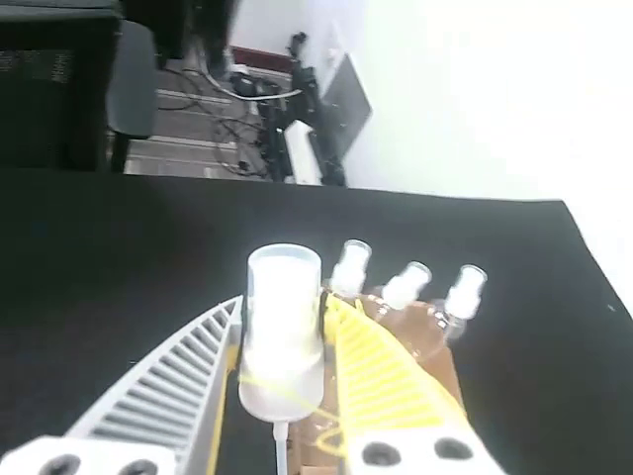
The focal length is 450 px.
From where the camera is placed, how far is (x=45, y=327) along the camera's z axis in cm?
37.8

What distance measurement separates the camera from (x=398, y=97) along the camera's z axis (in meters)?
1.196

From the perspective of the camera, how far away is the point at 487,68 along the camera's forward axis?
904 millimetres

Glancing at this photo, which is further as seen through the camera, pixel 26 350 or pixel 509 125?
pixel 509 125

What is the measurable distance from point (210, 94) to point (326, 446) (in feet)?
5.326

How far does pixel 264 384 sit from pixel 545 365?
0.499 metres

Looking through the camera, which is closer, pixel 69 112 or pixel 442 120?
pixel 69 112

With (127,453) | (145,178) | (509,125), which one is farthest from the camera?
(509,125)

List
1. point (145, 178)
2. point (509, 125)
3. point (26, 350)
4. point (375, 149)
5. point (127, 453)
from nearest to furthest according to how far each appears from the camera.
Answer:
point (127, 453), point (26, 350), point (145, 178), point (509, 125), point (375, 149)

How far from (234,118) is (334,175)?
0.503 m

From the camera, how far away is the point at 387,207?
59.2cm

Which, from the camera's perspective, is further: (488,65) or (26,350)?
(488,65)

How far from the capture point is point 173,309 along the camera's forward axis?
42.0 cm

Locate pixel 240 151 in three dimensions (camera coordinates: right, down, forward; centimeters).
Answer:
(-23.2, -28.8, 163.4)

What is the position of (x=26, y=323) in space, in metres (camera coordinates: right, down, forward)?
(-0.231, 0.076, 0.375)

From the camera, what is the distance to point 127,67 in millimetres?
696

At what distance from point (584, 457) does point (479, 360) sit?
0.448 feet

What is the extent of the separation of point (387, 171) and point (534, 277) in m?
0.681

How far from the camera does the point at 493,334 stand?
1.711 feet

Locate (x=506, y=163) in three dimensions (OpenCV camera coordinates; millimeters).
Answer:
(384, -128, 855)

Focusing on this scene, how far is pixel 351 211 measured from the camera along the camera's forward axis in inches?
22.33

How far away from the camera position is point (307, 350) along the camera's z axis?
0.418 ft

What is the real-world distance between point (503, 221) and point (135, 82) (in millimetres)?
582
